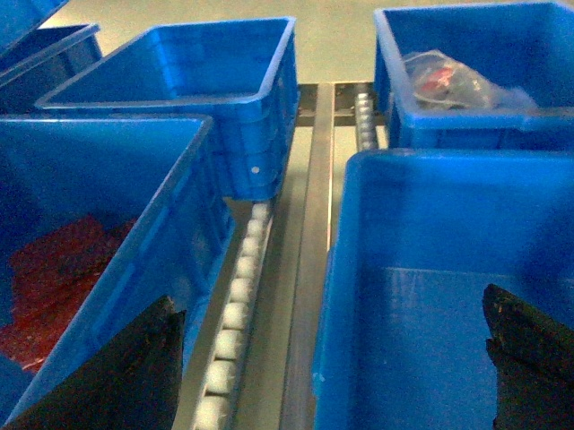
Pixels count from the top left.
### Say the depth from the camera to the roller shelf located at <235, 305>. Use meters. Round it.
0.42 m

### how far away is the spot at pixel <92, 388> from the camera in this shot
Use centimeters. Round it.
6 cm

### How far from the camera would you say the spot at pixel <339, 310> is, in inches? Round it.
8 in

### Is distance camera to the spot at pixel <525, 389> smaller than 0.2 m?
yep

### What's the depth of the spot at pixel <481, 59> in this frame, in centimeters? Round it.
75 cm

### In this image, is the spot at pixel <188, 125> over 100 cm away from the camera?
nope

